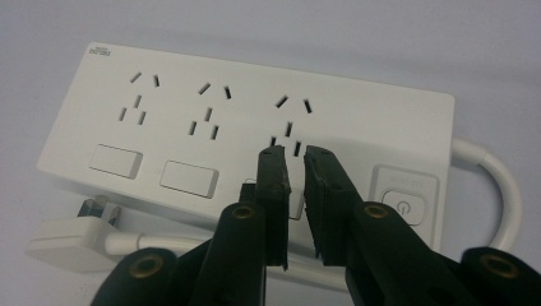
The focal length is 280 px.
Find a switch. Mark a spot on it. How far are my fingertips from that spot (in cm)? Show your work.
Where the fingertips would meet: pixel (291, 173), depth ~ 11.2 cm
Switch: pixel (115, 161), depth ~ 14.8 cm
Forward = object depth - fingertip depth = 14.8 - 11.2 = 3.6 cm
Right of the fingertips ~ -9.2 cm
Down from the fingertips ~ -0.4 cm
Straight-line distance = sqrt(forward**2 + right**2 + down**2) = sqrt(3.6**2 + (-9.2)**2 + (-0.4)**2) = 9.9 cm
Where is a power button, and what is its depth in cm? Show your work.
Position in the image: (408, 204)
Edges: (392, 191), (423, 217)
Apparent size = sqrt((423 - 392)**2 + (217 - 191)**2) = 40 px
True size ~ 1.7 cm
Distance from the camera = focal length * true size / apparent size = 280 * 1.7 / 40 = 11.9 cm
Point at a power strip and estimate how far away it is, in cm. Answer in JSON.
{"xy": [170, 119], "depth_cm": 15.0}
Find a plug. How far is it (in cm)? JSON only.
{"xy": [66, 245], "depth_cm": 12.9}
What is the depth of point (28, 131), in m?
0.191
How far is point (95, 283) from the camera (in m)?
0.158
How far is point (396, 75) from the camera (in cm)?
16.3
